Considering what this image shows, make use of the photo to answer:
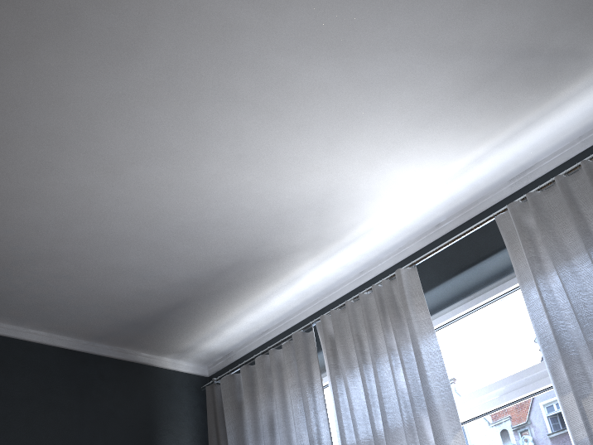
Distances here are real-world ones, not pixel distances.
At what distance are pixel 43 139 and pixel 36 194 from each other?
344 millimetres

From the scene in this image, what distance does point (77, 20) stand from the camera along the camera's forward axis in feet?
7.40

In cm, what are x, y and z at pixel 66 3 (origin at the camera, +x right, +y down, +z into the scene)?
(-70, -66, 220)

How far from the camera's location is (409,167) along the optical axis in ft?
10.3

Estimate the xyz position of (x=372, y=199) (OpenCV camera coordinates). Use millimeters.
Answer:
(339, -104, 3305)

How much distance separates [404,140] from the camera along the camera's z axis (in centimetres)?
298

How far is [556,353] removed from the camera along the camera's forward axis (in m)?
2.76

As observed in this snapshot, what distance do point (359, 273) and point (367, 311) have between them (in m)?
0.39

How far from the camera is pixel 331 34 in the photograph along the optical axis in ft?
8.05

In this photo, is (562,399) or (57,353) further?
(57,353)

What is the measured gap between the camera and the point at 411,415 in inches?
124

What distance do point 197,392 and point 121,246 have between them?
1.50 m

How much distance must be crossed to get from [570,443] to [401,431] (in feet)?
2.24

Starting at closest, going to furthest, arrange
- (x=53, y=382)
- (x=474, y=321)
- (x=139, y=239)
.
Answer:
(x=139, y=239) → (x=474, y=321) → (x=53, y=382)

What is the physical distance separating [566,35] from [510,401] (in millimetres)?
1582

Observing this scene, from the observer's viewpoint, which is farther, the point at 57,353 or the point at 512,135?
the point at 57,353

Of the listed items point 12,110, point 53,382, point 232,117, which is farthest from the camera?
point 53,382

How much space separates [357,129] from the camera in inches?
114

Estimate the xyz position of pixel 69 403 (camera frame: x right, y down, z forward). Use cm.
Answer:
(-120, 96, 386)

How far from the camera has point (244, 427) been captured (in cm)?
400

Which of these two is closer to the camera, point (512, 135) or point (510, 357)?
point (512, 135)

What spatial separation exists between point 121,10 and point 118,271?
5.19ft

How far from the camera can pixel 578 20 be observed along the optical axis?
2.56 m
